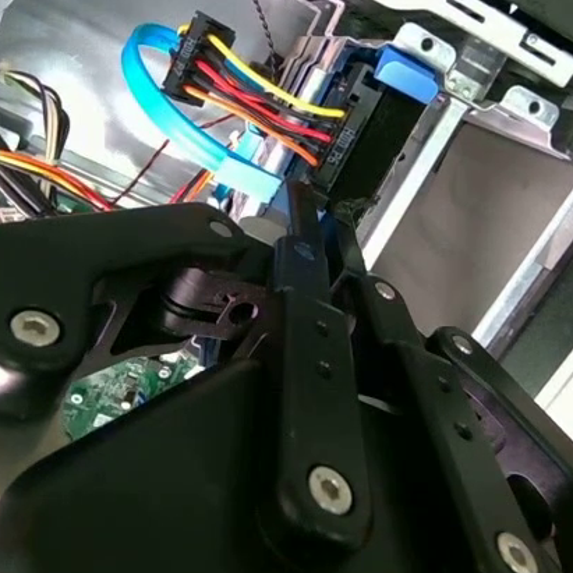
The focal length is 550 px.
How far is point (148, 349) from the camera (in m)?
0.110
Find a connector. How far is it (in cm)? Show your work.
Pixel: (195, 43)
Edge pixels: (178, 99), (216, 22)
Span in pixels = sqrt((216 - 178)^2 + (99 - 22)^2) = 86 px
Physical span ≈ 2.3 cm
Distance = focal length * physical span / span in pixels = 550 * 2.3 / 86 = 14.7 cm
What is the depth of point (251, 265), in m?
0.115
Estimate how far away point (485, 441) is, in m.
0.082
